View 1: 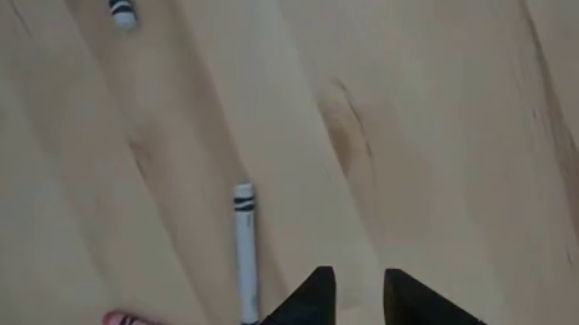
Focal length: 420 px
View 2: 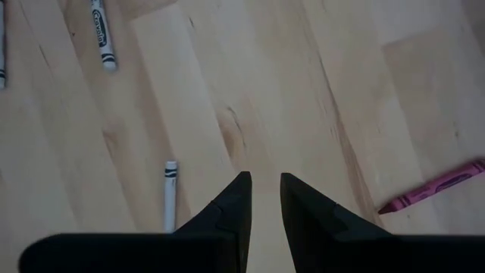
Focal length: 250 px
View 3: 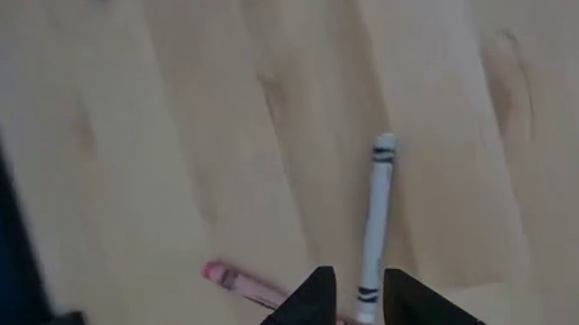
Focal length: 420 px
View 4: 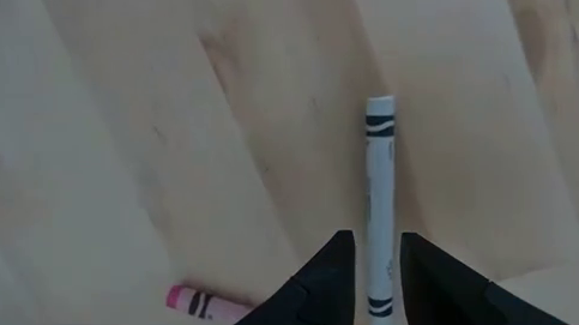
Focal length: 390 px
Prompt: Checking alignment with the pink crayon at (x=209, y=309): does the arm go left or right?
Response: left

